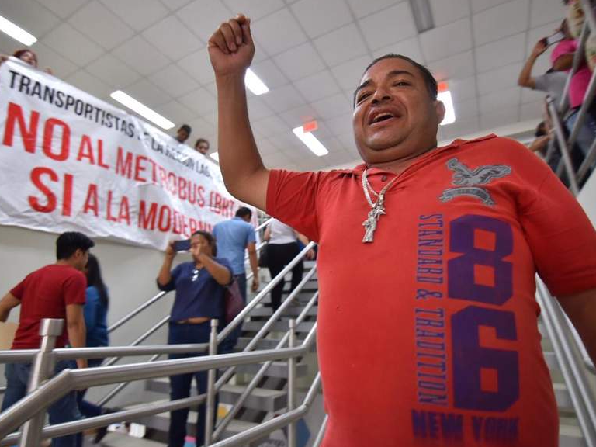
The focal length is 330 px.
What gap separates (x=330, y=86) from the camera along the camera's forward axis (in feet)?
17.1

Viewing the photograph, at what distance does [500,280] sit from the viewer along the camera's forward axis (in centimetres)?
55

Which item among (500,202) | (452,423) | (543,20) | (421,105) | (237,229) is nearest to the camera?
(452,423)

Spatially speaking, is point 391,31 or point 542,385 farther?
point 391,31

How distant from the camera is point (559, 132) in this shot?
2173 mm

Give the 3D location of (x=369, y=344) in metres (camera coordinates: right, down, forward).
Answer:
(0.12, 0.20, 0.57)

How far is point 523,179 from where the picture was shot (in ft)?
2.01

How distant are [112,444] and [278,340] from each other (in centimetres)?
140

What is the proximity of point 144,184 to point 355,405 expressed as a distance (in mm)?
2975

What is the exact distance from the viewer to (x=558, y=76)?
2.20 meters

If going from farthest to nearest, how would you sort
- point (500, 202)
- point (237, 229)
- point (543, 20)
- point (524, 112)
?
1. point (524, 112)
2. point (543, 20)
3. point (237, 229)
4. point (500, 202)

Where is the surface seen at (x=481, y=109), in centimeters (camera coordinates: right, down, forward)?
(322, -203, 608)

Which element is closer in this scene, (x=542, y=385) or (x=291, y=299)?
(x=542, y=385)

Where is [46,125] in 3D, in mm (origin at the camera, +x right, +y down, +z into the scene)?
(-1946, -761, 2397)

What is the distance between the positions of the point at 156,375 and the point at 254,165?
0.72 metres

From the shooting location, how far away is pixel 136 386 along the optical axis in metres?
2.77

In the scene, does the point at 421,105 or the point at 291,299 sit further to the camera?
the point at 291,299

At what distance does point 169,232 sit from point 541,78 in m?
3.21

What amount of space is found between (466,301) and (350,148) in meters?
6.97

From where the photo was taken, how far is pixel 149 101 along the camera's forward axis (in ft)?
17.6

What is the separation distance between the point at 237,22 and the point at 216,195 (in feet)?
10.5

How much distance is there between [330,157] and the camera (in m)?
7.75

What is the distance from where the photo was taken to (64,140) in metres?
2.48
